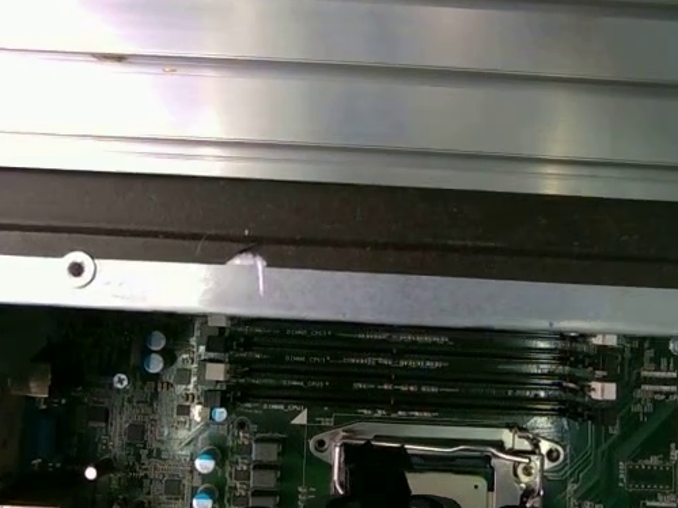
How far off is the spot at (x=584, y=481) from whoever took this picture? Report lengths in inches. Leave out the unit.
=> 8.5
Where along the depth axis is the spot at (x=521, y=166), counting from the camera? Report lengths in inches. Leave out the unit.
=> 10.0
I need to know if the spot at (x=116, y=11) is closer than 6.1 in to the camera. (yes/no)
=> no
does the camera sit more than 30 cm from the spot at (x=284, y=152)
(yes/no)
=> no
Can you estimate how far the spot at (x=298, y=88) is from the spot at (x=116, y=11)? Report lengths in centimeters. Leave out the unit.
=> 9.5
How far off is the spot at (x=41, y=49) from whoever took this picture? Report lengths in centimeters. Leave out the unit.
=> 25.7
